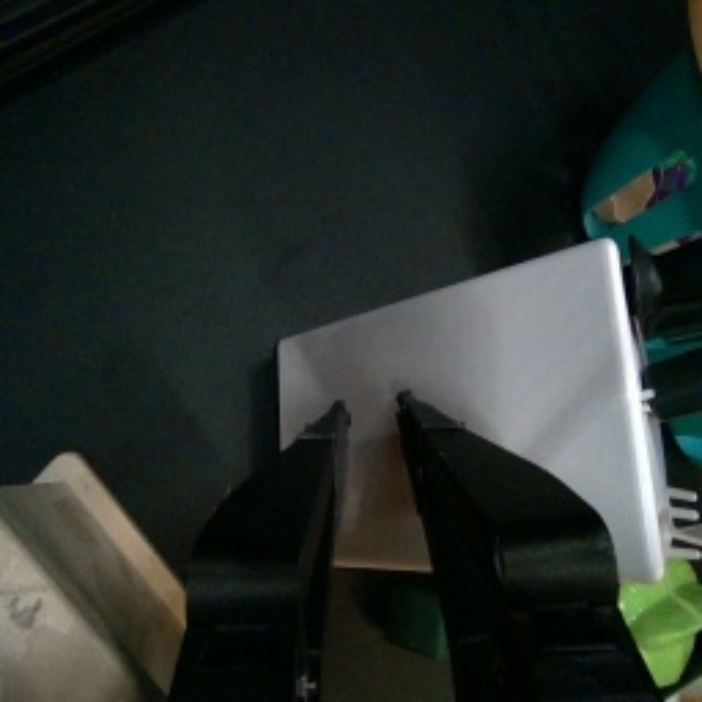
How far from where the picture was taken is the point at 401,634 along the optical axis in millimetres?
186

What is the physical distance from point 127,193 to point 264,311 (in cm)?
6.6

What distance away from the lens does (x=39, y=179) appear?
0.164 m

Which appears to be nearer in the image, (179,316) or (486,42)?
(179,316)

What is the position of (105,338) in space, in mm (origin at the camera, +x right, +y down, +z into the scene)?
(-96, -4, 166)

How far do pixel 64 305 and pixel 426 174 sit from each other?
0.562 ft

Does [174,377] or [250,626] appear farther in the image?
[174,377]

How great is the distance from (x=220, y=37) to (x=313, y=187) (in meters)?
0.065

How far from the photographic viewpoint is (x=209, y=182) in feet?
0.612

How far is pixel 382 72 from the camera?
22.3 cm

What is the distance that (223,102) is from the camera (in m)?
0.192

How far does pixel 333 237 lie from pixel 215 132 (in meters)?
0.062

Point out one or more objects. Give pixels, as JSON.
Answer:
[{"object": "cleaver", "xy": [481, 385]}]

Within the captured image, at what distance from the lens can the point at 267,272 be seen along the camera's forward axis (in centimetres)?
19.1

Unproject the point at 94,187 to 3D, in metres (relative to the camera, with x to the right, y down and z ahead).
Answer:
(-0.103, -0.050, 0.170)

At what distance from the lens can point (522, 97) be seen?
0.255 m

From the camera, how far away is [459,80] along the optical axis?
240mm

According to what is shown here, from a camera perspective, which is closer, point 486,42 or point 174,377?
point 174,377
